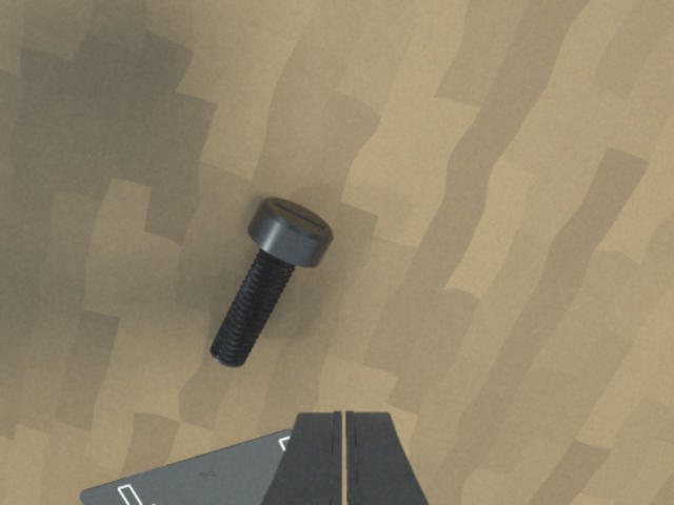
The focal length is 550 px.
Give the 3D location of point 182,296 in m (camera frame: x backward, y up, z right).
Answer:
(-0.175, -0.014, -0.049)

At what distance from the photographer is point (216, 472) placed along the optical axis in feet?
0.65

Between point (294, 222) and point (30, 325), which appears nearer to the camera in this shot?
point (294, 222)

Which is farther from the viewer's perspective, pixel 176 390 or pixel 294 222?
pixel 176 390

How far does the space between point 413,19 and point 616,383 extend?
0.441 feet

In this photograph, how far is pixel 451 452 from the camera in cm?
19.5

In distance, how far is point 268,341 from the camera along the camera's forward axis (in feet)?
0.59

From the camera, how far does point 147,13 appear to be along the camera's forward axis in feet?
0.48

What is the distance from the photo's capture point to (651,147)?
15.7 cm

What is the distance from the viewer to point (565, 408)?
0.19m

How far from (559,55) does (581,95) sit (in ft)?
0.04

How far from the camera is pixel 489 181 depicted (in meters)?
0.16

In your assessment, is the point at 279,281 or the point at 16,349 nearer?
the point at 279,281

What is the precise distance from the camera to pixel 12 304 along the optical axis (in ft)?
0.58

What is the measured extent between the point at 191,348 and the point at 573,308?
12.4 cm

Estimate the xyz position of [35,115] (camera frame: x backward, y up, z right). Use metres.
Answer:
(-0.155, 0.039, -0.085)

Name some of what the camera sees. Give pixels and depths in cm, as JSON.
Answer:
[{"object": "bolt", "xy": [269, 274], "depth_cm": 15.3}]

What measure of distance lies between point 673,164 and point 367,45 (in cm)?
9.5
